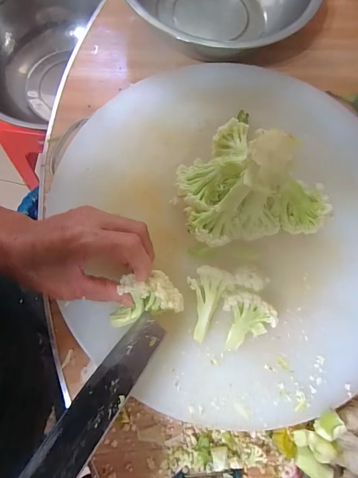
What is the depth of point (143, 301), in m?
0.280
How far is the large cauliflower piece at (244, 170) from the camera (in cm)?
30.8
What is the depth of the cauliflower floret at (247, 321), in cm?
30.5
